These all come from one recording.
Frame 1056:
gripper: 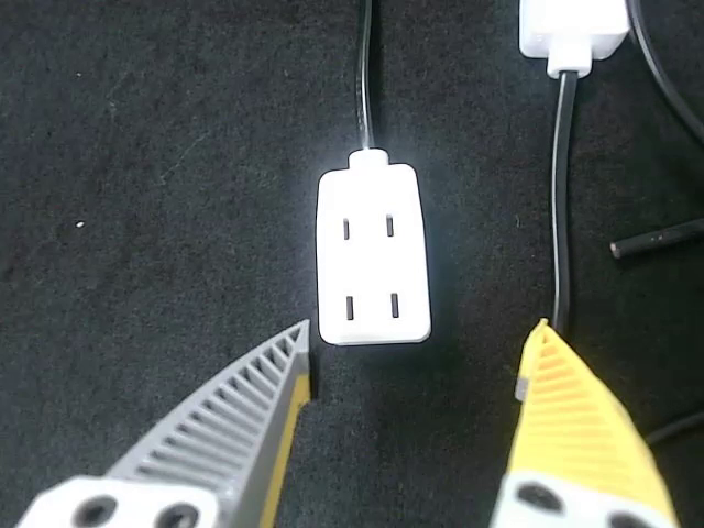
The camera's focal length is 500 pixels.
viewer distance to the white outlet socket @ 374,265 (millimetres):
132
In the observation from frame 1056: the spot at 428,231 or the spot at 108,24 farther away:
spot at 108,24
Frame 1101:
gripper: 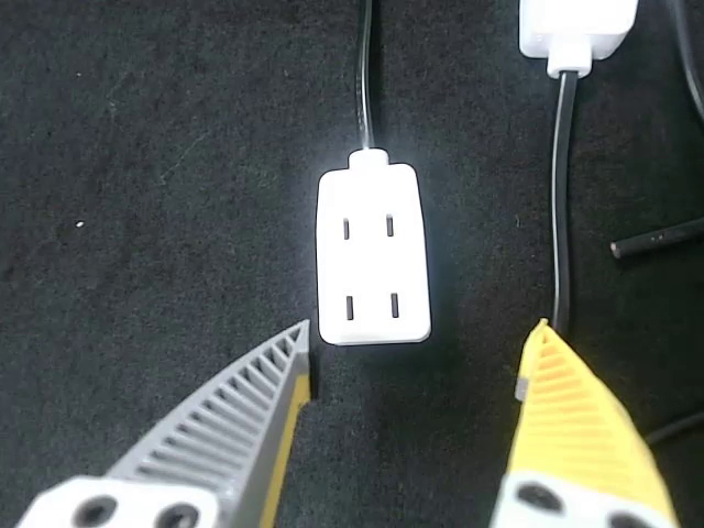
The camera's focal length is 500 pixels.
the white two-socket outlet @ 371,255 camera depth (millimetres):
132
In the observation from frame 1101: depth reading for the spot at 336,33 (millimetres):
162
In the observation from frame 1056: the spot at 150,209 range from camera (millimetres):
162
